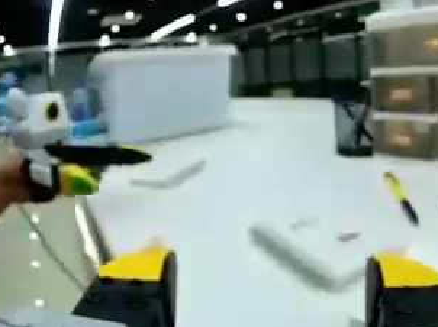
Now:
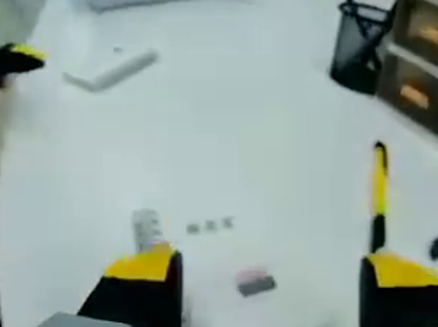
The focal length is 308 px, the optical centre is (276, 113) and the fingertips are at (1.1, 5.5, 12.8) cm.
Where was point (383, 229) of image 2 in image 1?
[409, 205]
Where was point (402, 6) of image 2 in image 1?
[374, 85]
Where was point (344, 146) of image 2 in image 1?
[363, 184]
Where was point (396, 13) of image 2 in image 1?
[372, 92]
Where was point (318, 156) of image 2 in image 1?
[350, 189]
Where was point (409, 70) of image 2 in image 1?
[392, 123]
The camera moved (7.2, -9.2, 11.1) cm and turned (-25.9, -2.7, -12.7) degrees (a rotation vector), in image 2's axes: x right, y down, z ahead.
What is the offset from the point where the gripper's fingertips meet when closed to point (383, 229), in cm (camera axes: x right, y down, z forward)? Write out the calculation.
In image 1: (409, 205)
Lens distortion: noticeable, but triangulation still works here
Without the rotation = (409, 205) rotated by (25.9, 2.7, 12.7) degrees = (412, 92)
Shift in y = 92 - 229 = -137 px
Pixels from centre = 92 - 113 = -21 px
Depth = (focal length * move down - pixels from centre * move ahead) / shift = (308 * (-9.2) - (-21) * 11.1) / (-137) = (-2833.6 - (-233.1)) / (-137) = -2600.5 / (-137) = 19.0 cm
Right of the camera ~ 7.3 cm
Down from the camera ~ 7.9 cm
Offset = (right, down, depth) - fingertips = (7.3, 7.9, 19.0) - (1.1, 5.5, 12.8) = (6.2, 2.4, 6.2) cm
Would closing now pinch that exact spot? no
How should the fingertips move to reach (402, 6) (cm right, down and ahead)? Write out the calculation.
In image 1: (374, 85)
Lens distortion: too large to triangulate
Depth by eye ~ 28.8 cm
Right of the camera ~ 13.2 cm
Down from the camera ~ -11.2 cm
Offset = (right, down, depth) - fingertips = (13.2, -11.2, 28.8) - (1.1, 5.5, 12.8) = (12.1, -16.7, 16.0) cm
Would closing now pinch that exact spot? no
